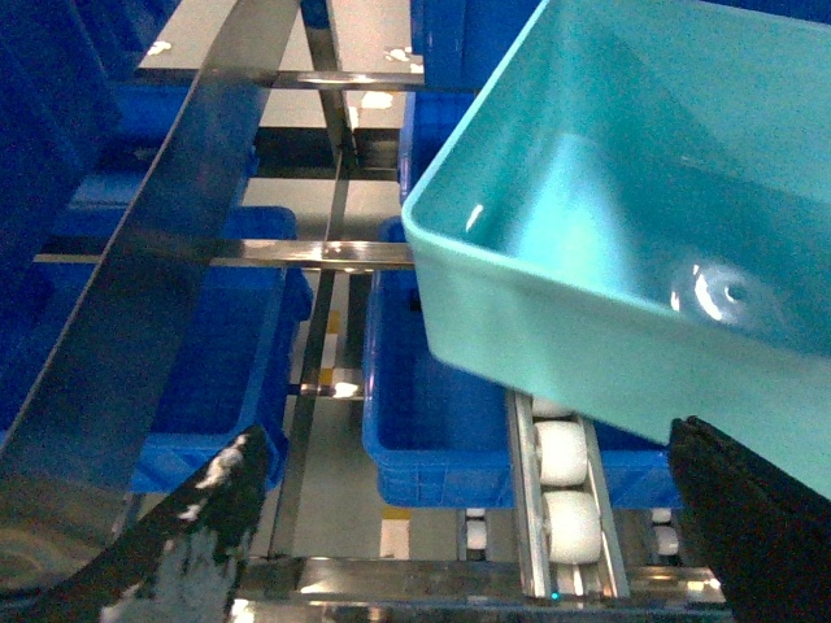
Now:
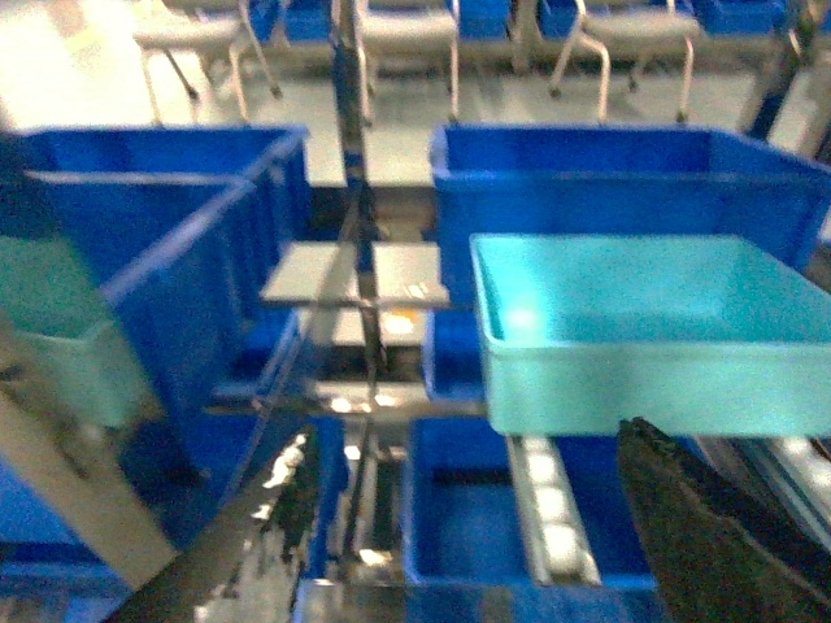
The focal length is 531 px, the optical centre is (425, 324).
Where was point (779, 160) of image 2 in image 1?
out of view
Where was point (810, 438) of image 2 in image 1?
out of view
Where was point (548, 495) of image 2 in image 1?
[556, 437]
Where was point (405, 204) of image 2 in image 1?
out of view
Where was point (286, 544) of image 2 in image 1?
on the gripper
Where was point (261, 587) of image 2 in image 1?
on the gripper
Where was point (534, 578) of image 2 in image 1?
[524, 575]
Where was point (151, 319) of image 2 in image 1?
out of view
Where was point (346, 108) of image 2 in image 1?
out of view
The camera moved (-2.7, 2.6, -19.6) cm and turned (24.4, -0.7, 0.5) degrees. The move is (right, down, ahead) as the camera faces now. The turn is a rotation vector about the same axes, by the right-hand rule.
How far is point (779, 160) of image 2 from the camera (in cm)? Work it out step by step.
Same point in image 1: out of view, so can't triangulate
Estimated depth ≈ 71.9 cm
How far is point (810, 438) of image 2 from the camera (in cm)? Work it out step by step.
Same point in image 1: out of view, so can't triangulate
Estimated depth ≈ 46.8 cm
